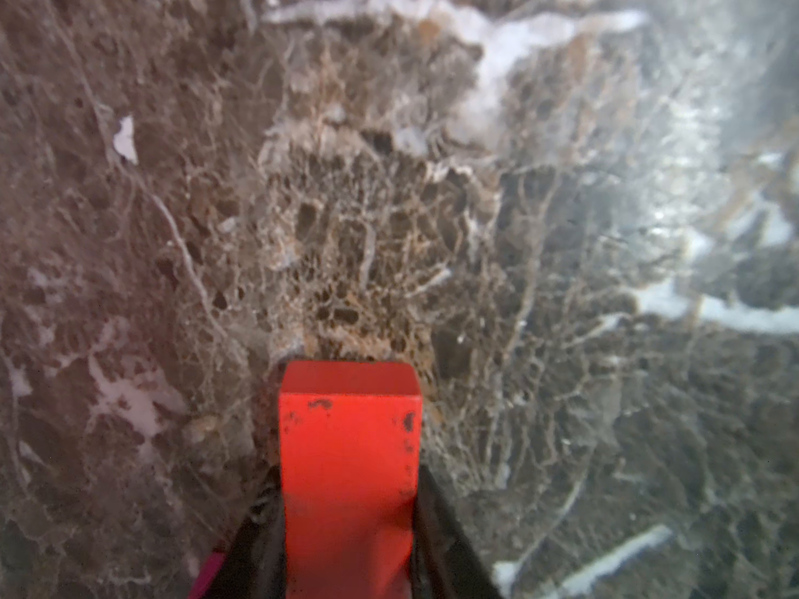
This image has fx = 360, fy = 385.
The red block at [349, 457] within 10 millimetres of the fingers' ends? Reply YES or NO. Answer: NO
